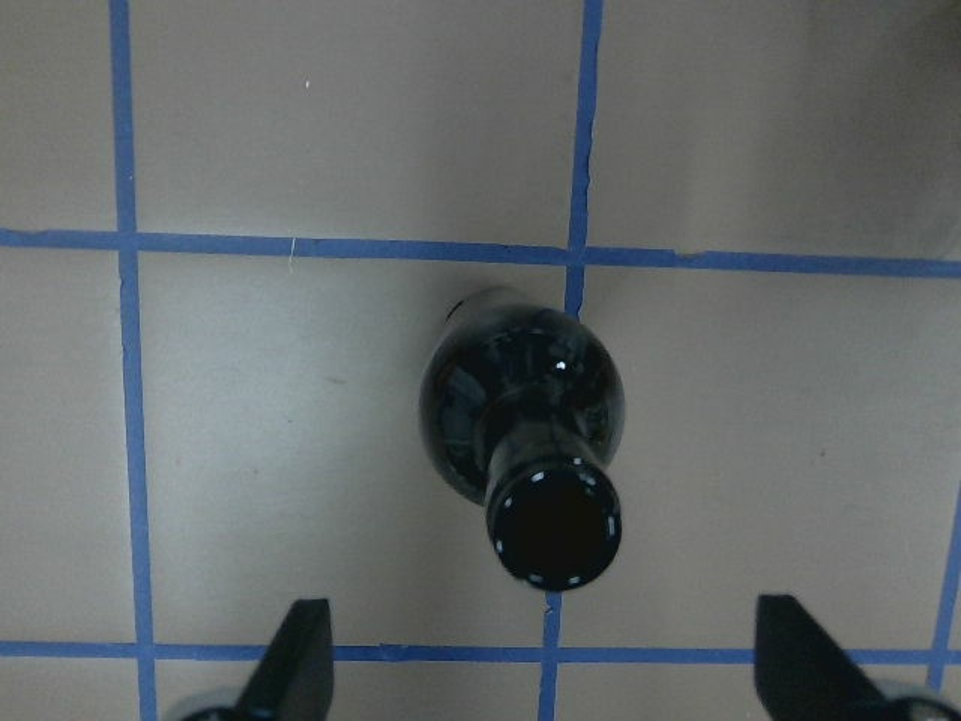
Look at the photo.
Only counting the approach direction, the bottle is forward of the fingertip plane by 52 mm.
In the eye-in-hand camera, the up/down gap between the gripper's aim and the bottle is 43 mm up.
